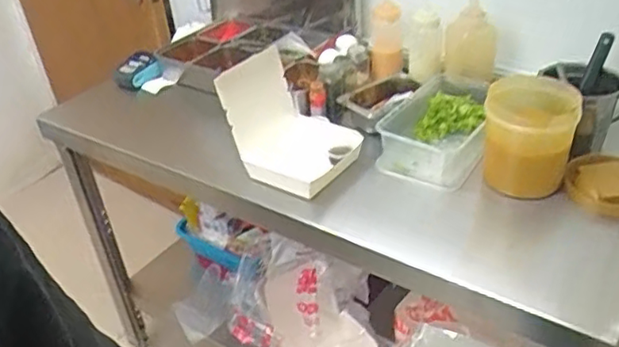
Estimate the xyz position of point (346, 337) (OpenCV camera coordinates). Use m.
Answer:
(0.076, 0.336, 1.269)

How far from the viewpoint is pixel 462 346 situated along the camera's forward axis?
3.554ft

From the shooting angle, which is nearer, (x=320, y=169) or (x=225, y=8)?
(x=320, y=169)

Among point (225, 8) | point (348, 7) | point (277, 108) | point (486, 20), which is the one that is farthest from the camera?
point (225, 8)

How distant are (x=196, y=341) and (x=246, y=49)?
0.694 m

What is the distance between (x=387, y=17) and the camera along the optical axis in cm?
116.1

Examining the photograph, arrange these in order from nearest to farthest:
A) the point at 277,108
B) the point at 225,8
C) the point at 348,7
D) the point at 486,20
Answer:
the point at 486,20
the point at 277,108
the point at 348,7
the point at 225,8

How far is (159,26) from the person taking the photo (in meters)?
1.708

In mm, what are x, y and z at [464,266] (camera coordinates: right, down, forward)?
(284, 170, 1132)

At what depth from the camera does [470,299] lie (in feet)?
2.716

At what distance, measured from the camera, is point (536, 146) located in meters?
0.884

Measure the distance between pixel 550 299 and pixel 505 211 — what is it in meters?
0.245

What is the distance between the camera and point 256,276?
1.361 m

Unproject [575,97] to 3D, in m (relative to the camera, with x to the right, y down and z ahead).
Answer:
(0.360, -0.102, 0.836)

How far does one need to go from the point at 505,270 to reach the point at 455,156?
26.7cm

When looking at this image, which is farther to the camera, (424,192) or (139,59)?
(139,59)

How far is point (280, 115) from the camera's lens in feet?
3.835

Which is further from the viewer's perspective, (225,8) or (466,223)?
(225,8)

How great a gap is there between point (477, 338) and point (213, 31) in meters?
0.998

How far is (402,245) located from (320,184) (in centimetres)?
20.1

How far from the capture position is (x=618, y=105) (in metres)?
1.009

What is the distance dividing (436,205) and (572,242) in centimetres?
22.0

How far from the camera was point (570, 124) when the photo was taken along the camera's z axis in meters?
0.852
